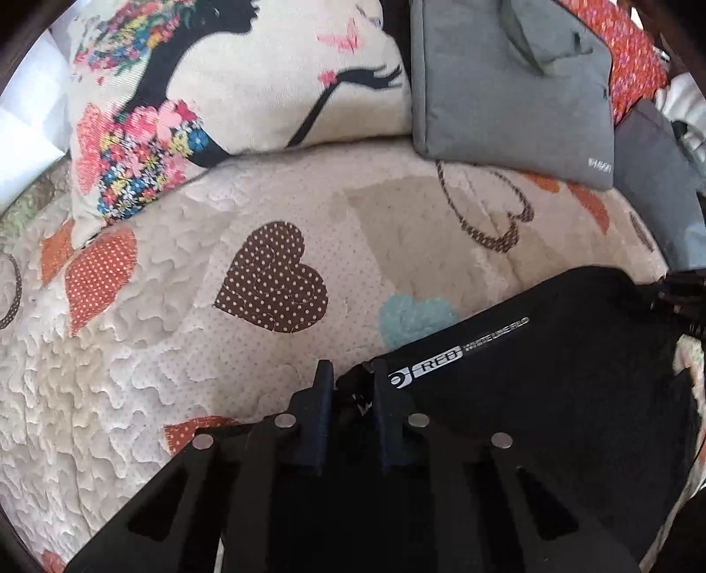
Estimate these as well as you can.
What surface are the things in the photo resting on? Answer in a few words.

A quilt with heart patches

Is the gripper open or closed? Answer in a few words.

Nearly closed, with a small gap

Report the depth value at the heart-patterned quilt at (177,353).

139 millimeters

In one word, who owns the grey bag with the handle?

Unknown

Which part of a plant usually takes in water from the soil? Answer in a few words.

The roots

